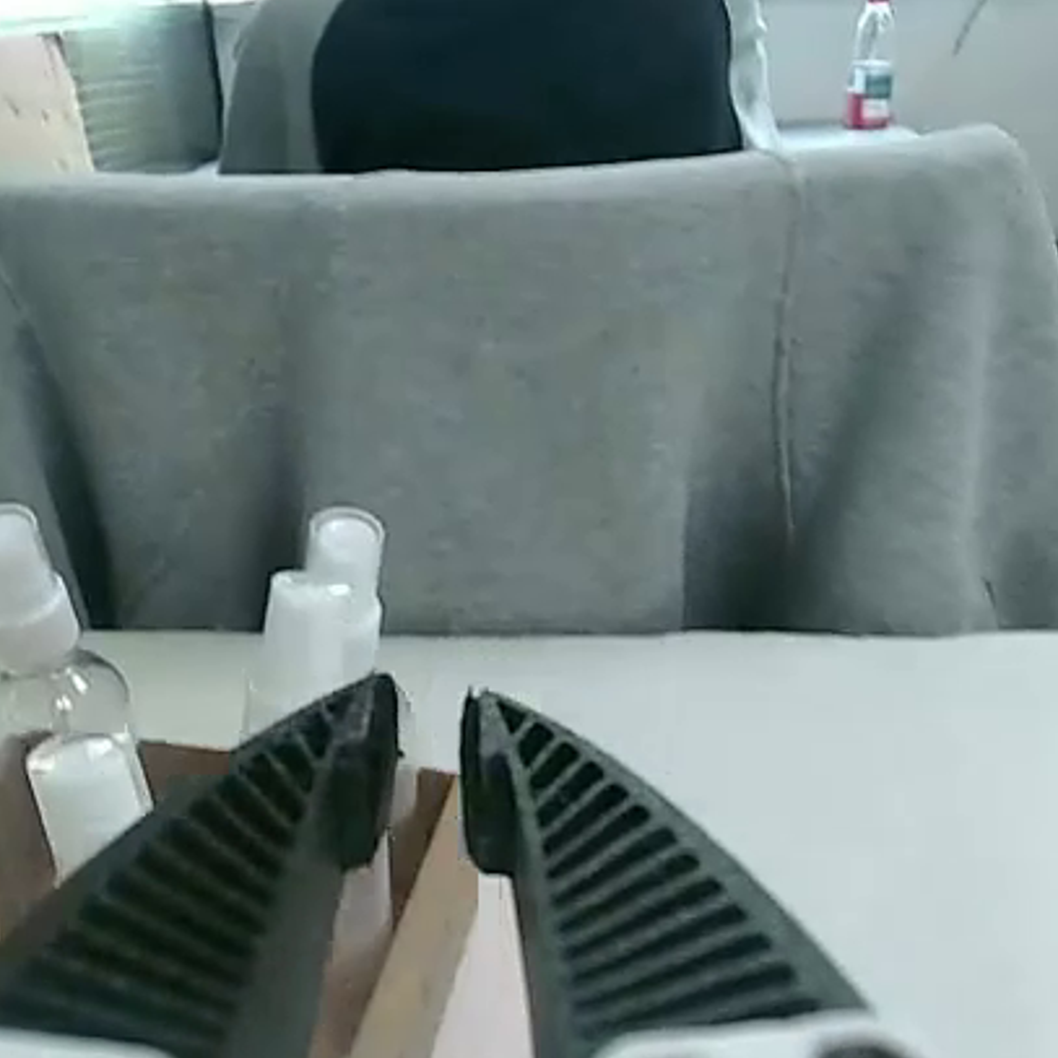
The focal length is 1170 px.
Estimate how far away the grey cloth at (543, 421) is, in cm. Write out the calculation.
Physical span ≈ 19.6 cm
Endpoints: (532, 172), (553, 629)
Span in the image = √((553 − 532)² + (629 − 172)²) = 457 px
Depth = focal length × physical span / span in the image = 1170 × 19.6 / 457 = 50.2 cm
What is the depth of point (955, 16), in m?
1.837
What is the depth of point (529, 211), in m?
0.454
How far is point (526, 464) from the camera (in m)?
0.490
